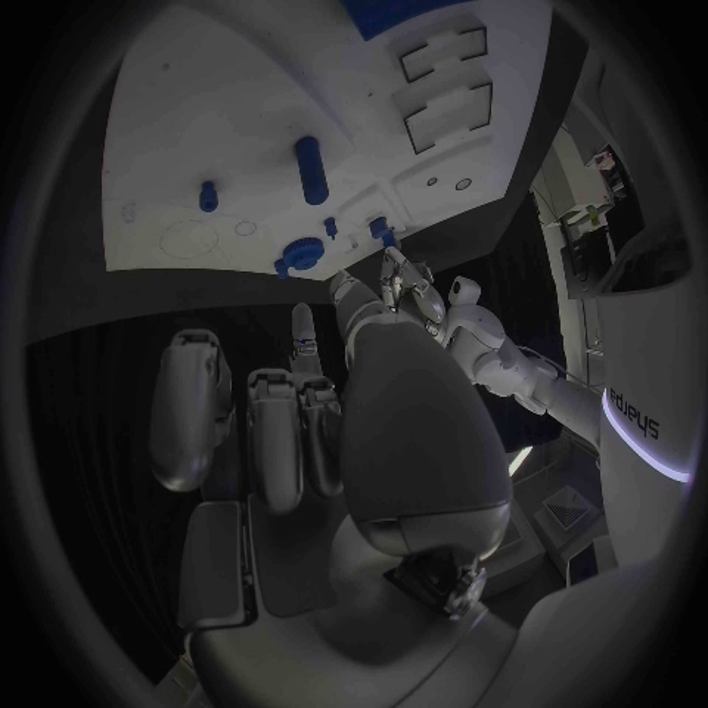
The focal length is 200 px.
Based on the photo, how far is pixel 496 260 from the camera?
1.191 meters

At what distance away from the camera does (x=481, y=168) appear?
162 mm

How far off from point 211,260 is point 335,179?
0.561 ft

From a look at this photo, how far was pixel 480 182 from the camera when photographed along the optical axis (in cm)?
18.8

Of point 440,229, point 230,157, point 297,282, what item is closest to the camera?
point 230,157

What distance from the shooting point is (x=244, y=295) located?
36.6 centimetres

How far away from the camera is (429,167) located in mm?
162

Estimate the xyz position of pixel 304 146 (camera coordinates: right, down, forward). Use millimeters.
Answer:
(-28, -108, 102)

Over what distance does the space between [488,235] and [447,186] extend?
338 millimetres

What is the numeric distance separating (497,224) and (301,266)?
1.466 ft

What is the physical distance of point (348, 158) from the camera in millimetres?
142

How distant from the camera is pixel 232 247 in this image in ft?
0.667

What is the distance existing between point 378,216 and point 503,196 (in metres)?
0.230

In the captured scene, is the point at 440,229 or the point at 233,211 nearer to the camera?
the point at 233,211

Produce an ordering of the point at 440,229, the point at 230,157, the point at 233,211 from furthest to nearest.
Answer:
1. the point at 440,229
2. the point at 233,211
3. the point at 230,157

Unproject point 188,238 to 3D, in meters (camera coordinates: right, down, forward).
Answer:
(-0.162, -0.093, 0.151)

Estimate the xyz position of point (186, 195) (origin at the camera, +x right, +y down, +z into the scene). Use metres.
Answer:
(-0.115, -0.090, 0.097)

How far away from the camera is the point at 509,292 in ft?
3.803

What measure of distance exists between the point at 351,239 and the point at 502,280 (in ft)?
4.873

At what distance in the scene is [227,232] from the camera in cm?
17.5

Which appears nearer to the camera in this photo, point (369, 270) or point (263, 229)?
point (263, 229)

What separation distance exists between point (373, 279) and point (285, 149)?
0.477 m

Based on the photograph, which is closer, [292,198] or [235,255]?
[292,198]
